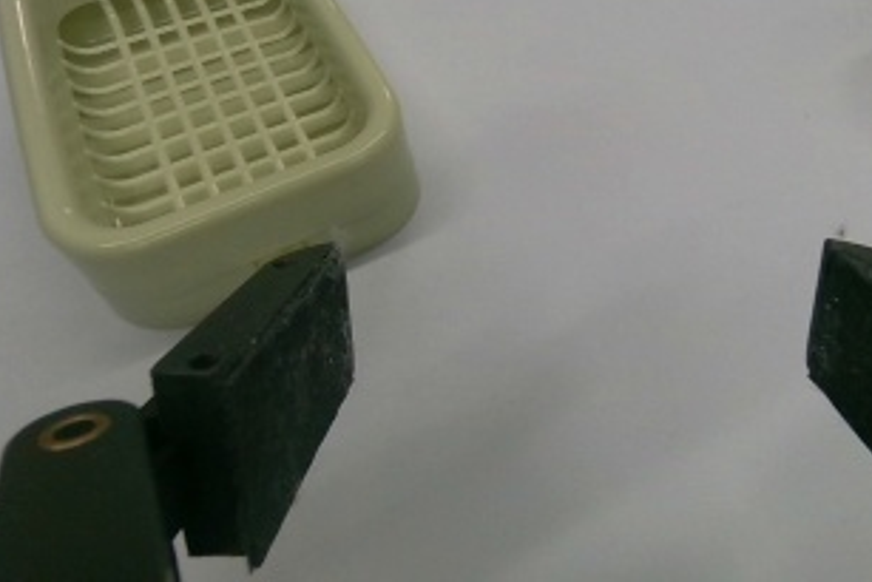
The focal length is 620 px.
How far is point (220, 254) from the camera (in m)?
0.144
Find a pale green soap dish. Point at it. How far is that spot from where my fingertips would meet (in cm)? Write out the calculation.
Where the fingertips would meet: pixel (569, 282), depth ≈ 11.4 cm
Pale green soap dish: pixel (200, 100), depth ≈ 18.3 cm
Ahead = object depth - fingertip depth = 18.3 - 11.4 = 6.9 cm
Right of the fingertips ≈ -10.4 cm
Down from the fingertips ≈ -5.0 cm
Straight-line distance = √(ahead² + right² + down²) = √(6.9² + (-10.4)² + (-5.0)²) = 13.4 cm
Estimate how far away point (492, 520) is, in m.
0.133
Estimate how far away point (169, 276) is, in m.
0.141
